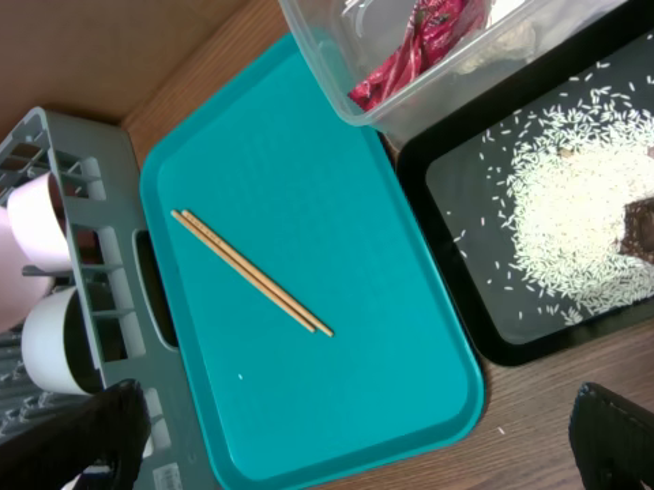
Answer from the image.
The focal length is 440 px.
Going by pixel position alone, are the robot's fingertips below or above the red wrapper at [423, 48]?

Below.

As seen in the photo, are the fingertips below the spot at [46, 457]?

No.

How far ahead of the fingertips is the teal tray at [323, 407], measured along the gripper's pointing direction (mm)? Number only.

239

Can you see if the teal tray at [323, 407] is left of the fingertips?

Yes.

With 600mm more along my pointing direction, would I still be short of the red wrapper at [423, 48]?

No.

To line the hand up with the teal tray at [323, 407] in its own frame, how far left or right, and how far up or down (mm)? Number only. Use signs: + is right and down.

[-33, 239]

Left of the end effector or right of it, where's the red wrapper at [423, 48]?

right

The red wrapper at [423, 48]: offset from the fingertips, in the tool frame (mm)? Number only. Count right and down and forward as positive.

[46, -67, 281]

